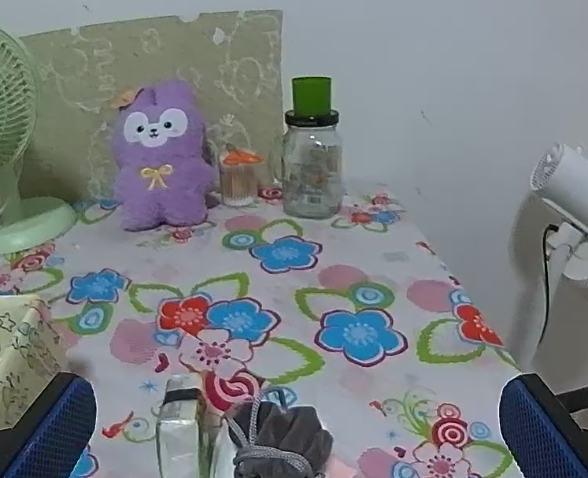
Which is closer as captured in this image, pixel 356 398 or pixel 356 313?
pixel 356 398

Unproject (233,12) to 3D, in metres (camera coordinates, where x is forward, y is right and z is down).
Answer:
(0.672, -0.092, -0.341)

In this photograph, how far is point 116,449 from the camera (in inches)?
12.01

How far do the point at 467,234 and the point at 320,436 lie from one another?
27.57 inches

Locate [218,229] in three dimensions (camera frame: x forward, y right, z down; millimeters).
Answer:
(641, -101, -13)

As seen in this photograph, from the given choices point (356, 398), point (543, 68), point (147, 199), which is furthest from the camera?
point (543, 68)

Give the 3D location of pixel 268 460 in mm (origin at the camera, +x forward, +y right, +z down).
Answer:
(234, -13, 115)

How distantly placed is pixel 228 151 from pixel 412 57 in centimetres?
33.1

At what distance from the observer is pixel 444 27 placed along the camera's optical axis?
2.321 feet

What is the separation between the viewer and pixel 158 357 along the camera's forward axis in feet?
1.301

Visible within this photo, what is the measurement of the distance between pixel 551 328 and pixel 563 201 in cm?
45.5

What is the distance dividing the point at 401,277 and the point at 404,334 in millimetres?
102

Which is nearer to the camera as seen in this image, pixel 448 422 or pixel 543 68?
pixel 448 422

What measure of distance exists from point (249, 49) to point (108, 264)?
1.260 feet

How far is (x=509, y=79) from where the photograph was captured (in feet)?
2.472

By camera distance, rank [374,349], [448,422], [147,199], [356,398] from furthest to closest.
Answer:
[147,199], [374,349], [356,398], [448,422]

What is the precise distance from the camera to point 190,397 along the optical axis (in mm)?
274

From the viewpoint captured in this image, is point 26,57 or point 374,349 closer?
point 374,349

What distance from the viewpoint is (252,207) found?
711mm

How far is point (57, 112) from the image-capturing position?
2.295 feet

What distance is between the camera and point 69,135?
719 mm

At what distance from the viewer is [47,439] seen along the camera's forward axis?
3.17 inches

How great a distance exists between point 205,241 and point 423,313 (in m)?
0.292
